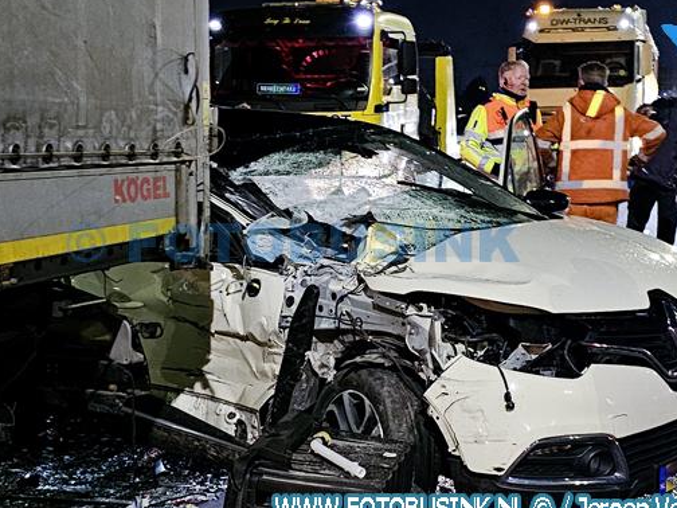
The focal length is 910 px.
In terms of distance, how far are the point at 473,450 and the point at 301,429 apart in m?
0.64

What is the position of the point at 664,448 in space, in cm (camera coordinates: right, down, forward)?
(127, 76, 362)

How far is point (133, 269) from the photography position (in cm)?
440

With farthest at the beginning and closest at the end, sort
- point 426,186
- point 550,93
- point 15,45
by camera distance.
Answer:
point 550,93, point 426,186, point 15,45

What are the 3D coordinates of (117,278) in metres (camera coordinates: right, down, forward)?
(-1.09, 0.12, 4.45)

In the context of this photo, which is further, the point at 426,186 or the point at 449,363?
the point at 426,186

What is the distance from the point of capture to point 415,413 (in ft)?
11.7

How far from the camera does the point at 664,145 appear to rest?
765cm

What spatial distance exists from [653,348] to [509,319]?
0.58 metres

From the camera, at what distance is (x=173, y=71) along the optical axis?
3.46m

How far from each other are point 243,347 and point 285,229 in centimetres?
59

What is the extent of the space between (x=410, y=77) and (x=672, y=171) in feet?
13.2

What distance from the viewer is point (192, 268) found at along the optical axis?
3.74 m

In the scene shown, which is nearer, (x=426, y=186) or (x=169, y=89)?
(x=169, y=89)

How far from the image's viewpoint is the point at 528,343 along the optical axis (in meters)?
3.63

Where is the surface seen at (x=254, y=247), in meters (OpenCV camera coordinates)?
(-0.38, -0.03, 4.12)

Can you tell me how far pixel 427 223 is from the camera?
450cm

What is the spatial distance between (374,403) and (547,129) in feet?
13.2

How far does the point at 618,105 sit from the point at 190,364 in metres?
4.13

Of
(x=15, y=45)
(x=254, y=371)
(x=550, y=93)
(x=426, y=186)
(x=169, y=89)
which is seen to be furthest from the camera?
(x=550, y=93)

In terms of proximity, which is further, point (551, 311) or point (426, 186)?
point (426, 186)

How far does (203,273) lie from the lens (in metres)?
4.19

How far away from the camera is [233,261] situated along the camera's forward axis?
161 inches
